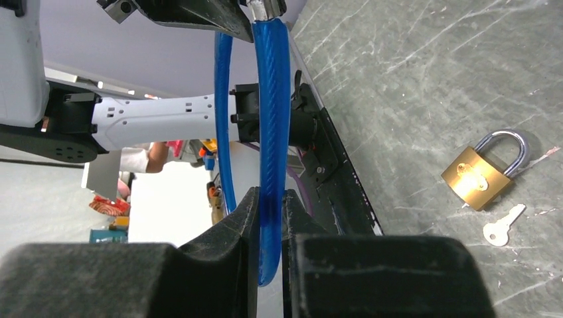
The left/right displacement of the padlock relative to the tool tip is 178 mm to the right.
Relative to the gripper, the small key is on the right.
The forward distance from the fingertips along the gripper's axis to the shackle is 97 mm.
The small key has a depth from the camera of 254 mm.
The padlock lies ahead of the gripper tips, along the gripper axis, by 68 mm.
